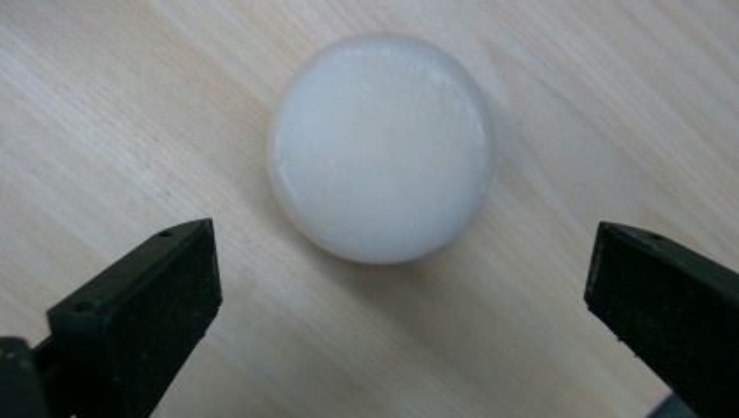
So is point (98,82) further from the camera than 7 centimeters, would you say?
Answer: yes
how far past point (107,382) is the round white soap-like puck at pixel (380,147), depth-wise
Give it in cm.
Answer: 5.2 centimeters
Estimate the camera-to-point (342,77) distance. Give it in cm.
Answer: 10.8 centimeters
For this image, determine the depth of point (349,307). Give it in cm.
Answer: 14.4 centimeters
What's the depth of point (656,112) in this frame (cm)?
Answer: 13.9 centimeters
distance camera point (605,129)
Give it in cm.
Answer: 14.0 centimeters
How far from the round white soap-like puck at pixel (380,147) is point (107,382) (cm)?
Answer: 8.0 centimeters
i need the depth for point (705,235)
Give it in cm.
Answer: 14.4 centimeters
